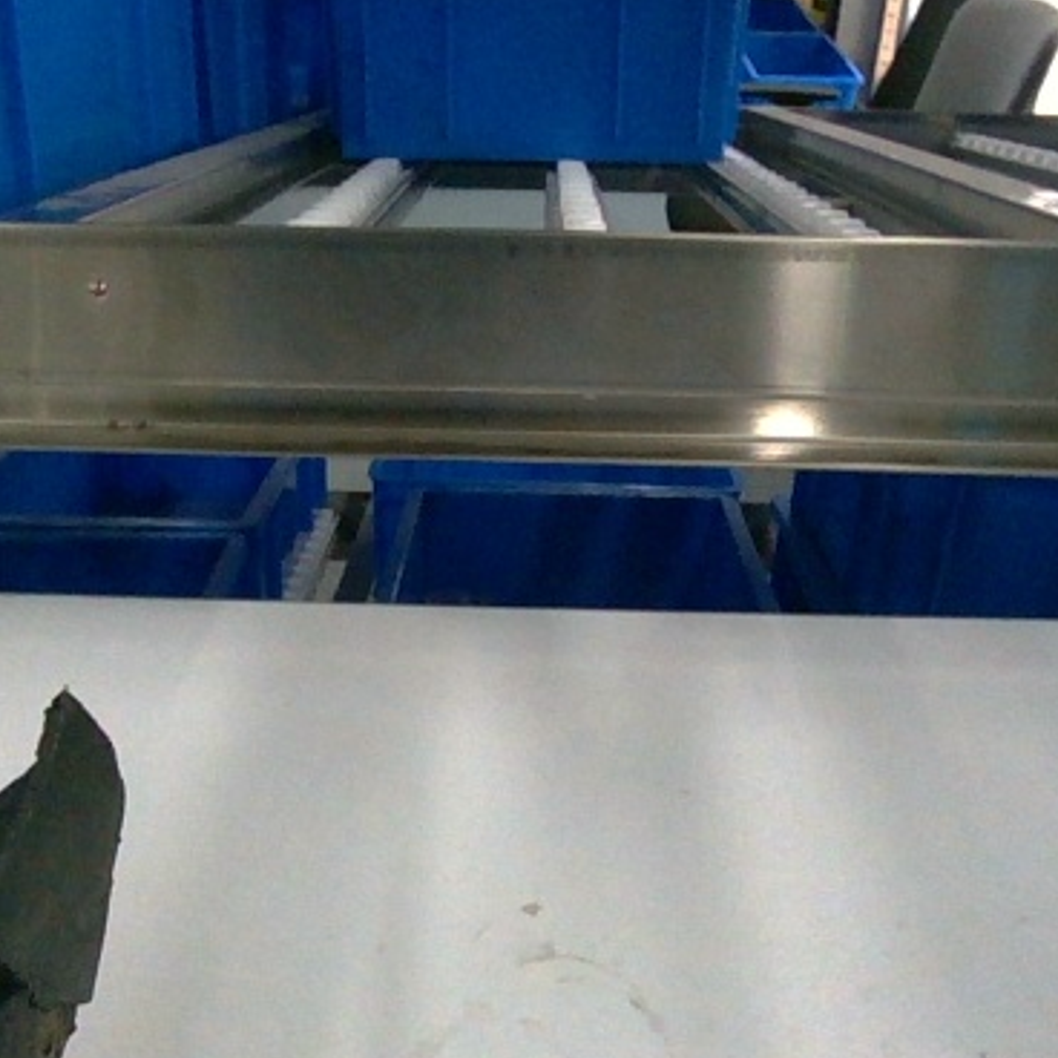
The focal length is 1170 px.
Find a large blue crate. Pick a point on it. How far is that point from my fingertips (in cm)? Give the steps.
Where the fingertips would meet: pixel (603, 774), depth ≈ 10.0 cm
Large blue crate: pixel (599, 79), depth ≈ 90.1 cm
Forward = object depth − fingertip depth = 90.1 − 10.0 = 80.1 cm
Right of the fingertips ≈ 6.6 cm
Down from the fingertips ≈ -35.8 cm
Straight-line distance = √(forward² + right² + down²) = √(80.1² + 6.6² + (-35.8)²) = 88.0 cm
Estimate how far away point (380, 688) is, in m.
0.512
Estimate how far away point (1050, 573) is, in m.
0.837
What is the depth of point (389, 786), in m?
0.459
